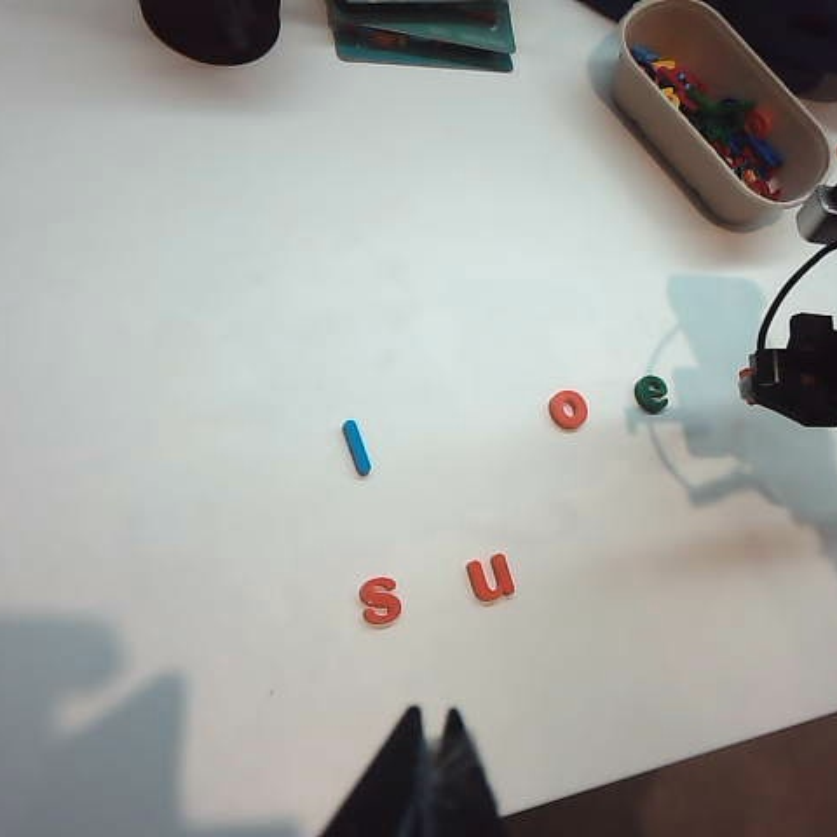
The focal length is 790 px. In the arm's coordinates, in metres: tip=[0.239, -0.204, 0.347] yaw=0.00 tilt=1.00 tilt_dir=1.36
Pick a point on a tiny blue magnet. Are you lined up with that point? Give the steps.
Tiny blue magnet: pixel (351, 431)
Going straight down, the gripper lands at: (263, 791)
Offset right in the picture ≈ 0.018 m
Offset up in the picture ≈ 0.180 m
Picture right, in the arm's axes = (cos(yaw), sin(yaw)) = (cos(0.00), sin(0.00)) = (1.000, 0.000)
Picture up, in the arm's axes = (-sin(yaw), cos(yaw)) = (0.000, 1.000)
Move = offset right · picture right + offset up · picture up = 0.018 · (1.000, 0.000) + 0.180 · (0.000, 1.000) = (0.018, 0.180) m
Target = tip + move = (0.239, -0.204) + (0.018, 0.180) = (0.257, -0.024) m
Distance to move = √(0.018² + 0.180²) = 0.181 m
Lined up (within 0.02 m)? 0.181 ≥ 0.02, so no
